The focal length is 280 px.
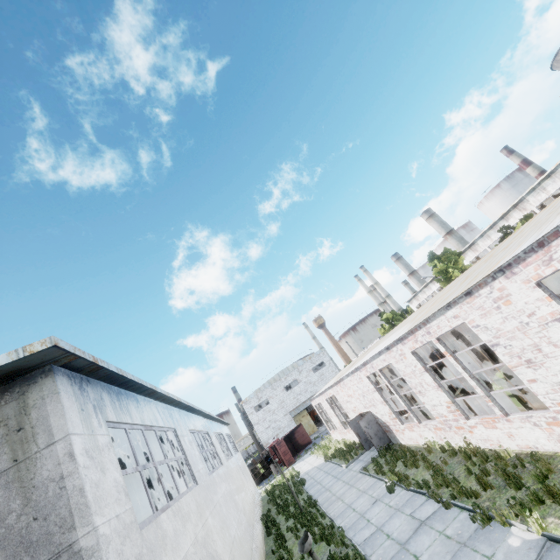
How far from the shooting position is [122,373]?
6832 millimetres

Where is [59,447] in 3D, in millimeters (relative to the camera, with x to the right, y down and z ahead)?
(-3449, 2616, 4371)

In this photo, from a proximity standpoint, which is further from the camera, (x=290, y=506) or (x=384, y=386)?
(x=384, y=386)

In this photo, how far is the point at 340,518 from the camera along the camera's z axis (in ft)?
43.8

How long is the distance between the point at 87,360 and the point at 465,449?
43.8 feet

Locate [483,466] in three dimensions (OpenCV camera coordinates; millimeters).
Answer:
(7163, 6578, 9859)

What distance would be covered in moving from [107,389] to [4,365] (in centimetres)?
259

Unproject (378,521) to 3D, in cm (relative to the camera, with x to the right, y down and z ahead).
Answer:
(388, 951, 1105)

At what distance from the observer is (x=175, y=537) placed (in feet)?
20.2

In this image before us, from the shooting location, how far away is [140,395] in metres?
8.69

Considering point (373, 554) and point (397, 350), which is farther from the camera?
point (397, 350)

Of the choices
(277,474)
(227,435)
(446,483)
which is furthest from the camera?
(277,474)

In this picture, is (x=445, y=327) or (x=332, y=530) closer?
(x=445, y=327)

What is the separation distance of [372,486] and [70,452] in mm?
14965

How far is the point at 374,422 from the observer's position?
61.5 feet

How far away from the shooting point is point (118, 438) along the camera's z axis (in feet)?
36.9

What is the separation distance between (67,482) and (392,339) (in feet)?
43.4

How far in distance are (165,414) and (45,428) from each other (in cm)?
648

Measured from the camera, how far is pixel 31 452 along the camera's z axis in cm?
432

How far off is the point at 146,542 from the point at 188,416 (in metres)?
9.66

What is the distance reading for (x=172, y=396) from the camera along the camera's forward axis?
10.9 m

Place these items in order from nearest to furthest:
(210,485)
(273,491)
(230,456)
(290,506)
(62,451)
(62,451) → (210,485) → (290,506) → (230,456) → (273,491)

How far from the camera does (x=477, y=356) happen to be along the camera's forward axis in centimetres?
1308
